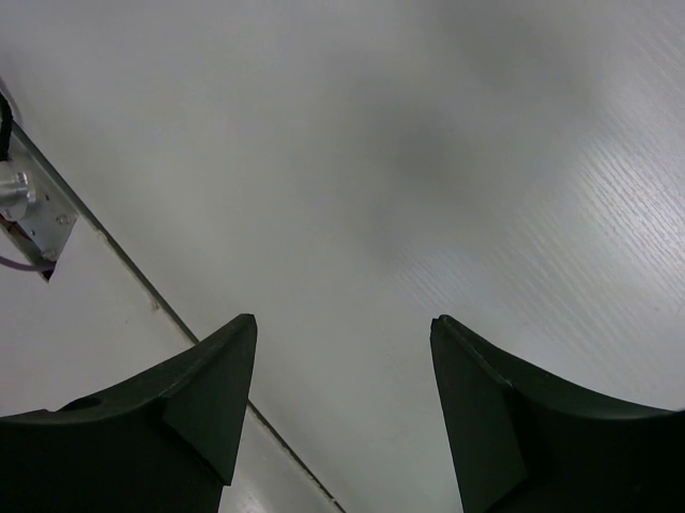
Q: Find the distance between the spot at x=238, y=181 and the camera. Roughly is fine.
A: 341 mm
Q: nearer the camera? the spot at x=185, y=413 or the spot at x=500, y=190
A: the spot at x=185, y=413
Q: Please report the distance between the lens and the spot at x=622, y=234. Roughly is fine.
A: 243 mm
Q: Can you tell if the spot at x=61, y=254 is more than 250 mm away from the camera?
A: yes
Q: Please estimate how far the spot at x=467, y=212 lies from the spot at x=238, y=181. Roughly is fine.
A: 183 mm
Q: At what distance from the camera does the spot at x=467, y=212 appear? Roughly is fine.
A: 276 mm
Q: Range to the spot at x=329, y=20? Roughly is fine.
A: 272 mm
